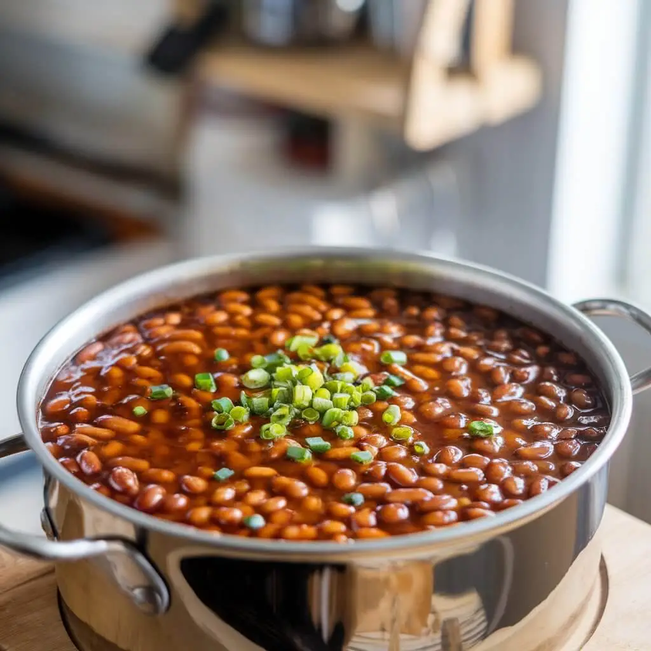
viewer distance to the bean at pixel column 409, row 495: 57 cm.
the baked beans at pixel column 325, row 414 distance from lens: 61 cm.
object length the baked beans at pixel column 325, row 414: 23 cm.
